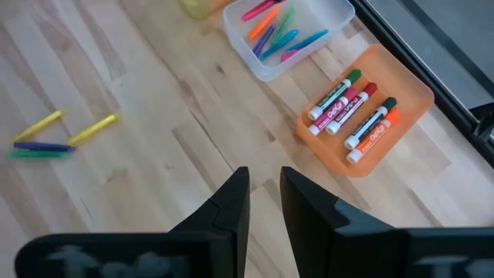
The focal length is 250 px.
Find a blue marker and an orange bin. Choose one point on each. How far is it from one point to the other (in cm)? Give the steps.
Blue marker: at (290, 35), depth ≈ 45.1 cm
Orange bin: at (384, 72), depth ≈ 41.6 cm
Difference across the image ≈ 16.8 cm
Depth difference = 45.1 - 41.6 = 3.5 cm
Distance = √(difference across the image² + depth difference²) = √(16.8² + 3.5²) = 17.2 cm
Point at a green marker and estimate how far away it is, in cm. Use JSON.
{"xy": [289, 16], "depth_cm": 46.4}
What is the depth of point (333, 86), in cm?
43.0
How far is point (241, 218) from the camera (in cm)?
7.0
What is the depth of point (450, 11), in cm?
153.6
